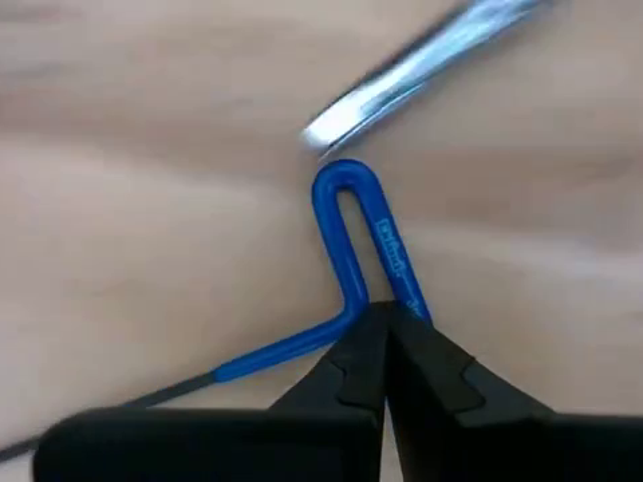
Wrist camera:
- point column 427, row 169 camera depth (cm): 10.1
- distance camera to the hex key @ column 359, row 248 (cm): 10.2
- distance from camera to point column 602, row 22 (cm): 9.8
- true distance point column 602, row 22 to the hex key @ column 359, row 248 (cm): 7.8
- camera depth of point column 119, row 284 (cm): 10.4
